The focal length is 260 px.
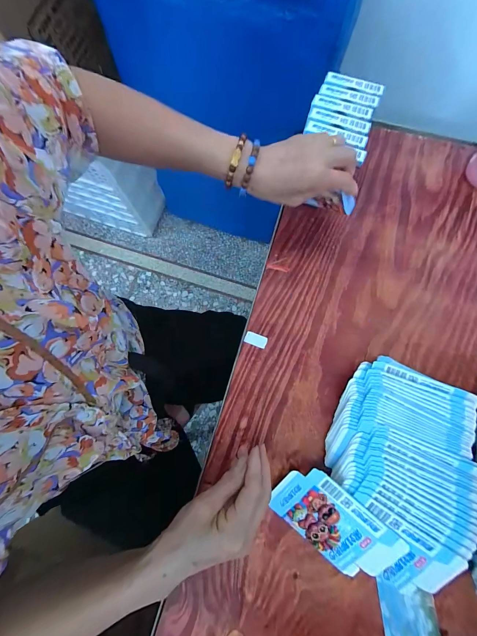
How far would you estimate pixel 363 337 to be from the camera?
0.382 m

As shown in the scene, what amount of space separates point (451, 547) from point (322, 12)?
0.756 m

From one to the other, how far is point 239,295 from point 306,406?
751 mm

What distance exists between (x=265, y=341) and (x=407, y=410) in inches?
7.74

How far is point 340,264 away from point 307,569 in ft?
1.343

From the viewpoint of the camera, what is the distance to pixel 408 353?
37.5 centimetres

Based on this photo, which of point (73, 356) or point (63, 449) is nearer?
point (73, 356)

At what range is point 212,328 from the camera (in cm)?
52.0

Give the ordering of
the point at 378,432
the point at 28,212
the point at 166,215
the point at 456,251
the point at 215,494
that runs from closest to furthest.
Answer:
the point at 28,212, the point at 215,494, the point at 378,432, the point at 456,251, the point at 166,215

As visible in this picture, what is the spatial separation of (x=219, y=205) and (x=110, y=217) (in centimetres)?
44.4

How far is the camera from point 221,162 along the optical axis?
30.1 cm

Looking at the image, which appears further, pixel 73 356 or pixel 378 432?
pixel 378 432

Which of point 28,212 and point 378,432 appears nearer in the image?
point 28,212

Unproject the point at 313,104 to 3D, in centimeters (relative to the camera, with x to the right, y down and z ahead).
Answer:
(11.6, -33.0, 40.5)

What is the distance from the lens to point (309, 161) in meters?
0.299

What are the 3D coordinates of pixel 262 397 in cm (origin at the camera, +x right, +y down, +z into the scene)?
(3.3, 11.1, 36.6)

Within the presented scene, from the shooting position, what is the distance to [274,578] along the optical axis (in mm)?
312

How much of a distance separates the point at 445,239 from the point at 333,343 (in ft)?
0.817

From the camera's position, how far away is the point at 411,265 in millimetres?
408

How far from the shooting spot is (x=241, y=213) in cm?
111.5

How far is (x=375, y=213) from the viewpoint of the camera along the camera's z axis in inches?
17.05

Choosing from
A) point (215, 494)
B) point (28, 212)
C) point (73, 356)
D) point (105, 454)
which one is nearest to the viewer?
point (28, 212)

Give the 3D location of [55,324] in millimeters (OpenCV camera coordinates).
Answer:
(-152, 5, 219)
